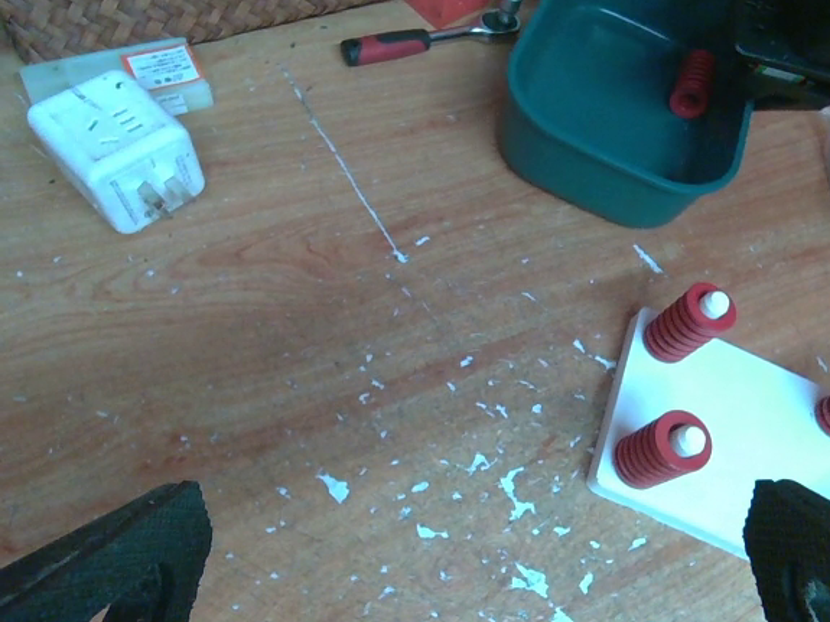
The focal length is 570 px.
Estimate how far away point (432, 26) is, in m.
0.451
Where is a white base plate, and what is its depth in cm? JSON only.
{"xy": [755, 407], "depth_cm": 34.2}
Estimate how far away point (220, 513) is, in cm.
27.1
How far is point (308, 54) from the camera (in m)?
0.410
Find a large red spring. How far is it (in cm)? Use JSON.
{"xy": [671, 448], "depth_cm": 26.2}
